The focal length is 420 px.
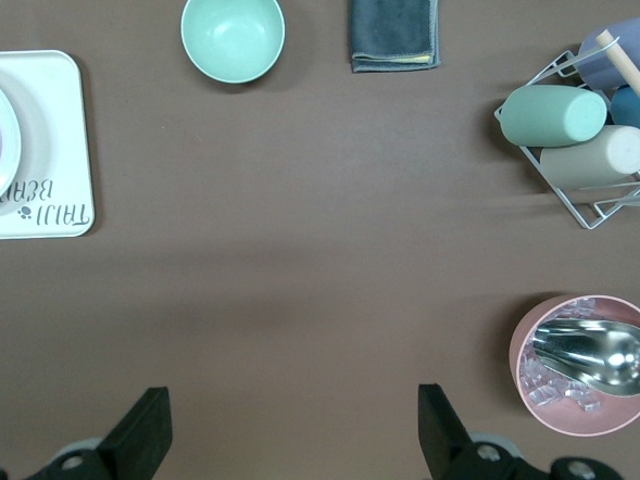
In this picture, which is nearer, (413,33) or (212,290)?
(413,33)

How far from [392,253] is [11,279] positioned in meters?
0.582

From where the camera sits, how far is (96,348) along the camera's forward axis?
2.141 ft

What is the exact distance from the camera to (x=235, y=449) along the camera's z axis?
0.672 meters

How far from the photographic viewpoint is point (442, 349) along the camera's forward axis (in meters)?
0.646

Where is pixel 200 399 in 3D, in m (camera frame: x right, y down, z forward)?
(-0.188, 0.251, 0.661)

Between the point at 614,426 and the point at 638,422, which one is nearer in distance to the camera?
the point at 614,426

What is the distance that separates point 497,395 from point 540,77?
1.573 feet

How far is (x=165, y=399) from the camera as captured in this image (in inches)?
5.75

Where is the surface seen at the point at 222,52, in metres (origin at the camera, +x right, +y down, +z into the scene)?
(-0.137, -0.262, 0.585)

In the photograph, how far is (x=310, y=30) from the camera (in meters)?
0.590

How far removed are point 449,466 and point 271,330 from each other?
553 millimetres

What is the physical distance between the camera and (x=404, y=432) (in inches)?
26.15

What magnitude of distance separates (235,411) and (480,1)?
70.8cm

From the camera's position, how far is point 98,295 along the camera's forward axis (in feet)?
2.108

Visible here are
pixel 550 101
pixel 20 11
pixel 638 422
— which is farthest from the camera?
pixel 638 422

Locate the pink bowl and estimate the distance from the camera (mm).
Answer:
[587,409], 598 mm

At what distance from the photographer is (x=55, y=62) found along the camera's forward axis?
0.596 m
